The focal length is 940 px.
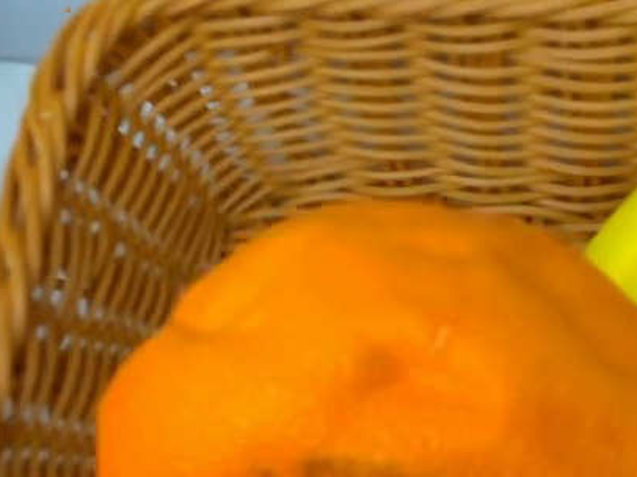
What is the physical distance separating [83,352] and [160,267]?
33 mm

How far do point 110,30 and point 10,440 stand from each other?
9.2cm

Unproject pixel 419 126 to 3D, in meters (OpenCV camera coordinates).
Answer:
(0.025, -0.028, 0.234)

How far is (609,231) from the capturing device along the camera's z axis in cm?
19.6

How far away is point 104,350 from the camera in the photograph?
21.4 centimetres

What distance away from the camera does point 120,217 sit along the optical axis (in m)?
0.224

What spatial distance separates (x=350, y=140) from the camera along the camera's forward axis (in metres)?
0.242

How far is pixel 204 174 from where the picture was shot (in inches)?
9.68

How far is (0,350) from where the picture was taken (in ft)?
0.626

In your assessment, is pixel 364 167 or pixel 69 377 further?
pixel 364 167

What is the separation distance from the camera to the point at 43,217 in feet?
0.668

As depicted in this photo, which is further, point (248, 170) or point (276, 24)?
point (248, 170)

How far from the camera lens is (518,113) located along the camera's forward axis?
226 millimetres

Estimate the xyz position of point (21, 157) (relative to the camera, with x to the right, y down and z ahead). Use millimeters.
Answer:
(-64, -17, 210)

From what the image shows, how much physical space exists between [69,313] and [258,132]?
0.068 m

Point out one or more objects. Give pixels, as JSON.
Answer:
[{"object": "orange", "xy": [397, 432]}]

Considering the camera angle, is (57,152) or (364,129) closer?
(57,152)

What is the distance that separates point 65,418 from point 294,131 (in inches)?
3.53
